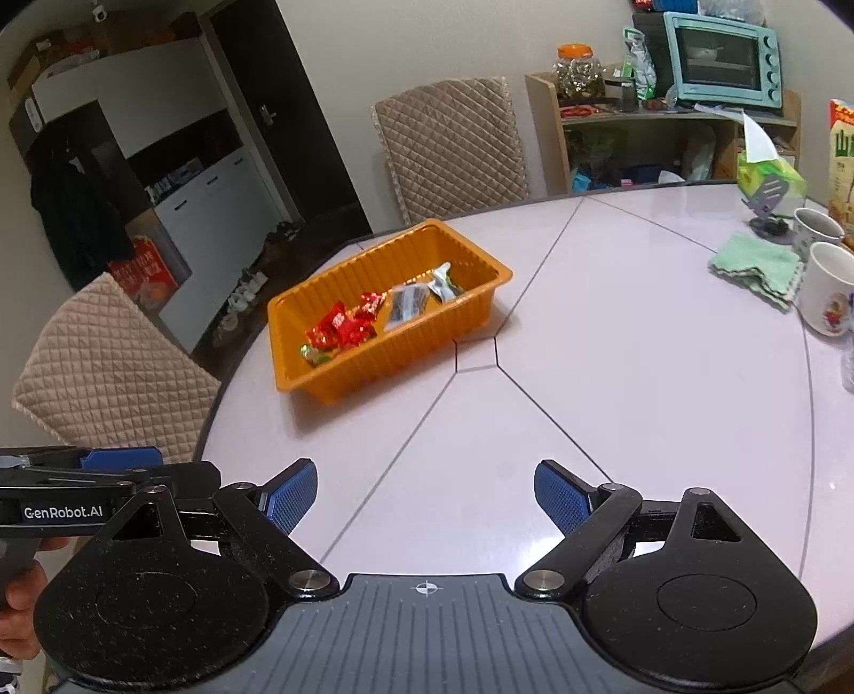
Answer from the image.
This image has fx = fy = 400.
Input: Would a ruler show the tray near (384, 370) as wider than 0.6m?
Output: No.
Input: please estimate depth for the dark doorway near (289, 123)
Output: 254.6cm.
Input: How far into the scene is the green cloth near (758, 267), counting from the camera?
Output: 34.2cm.
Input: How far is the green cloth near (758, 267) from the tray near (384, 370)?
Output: 47.1cm.
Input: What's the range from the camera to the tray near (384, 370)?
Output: 44.1cm.
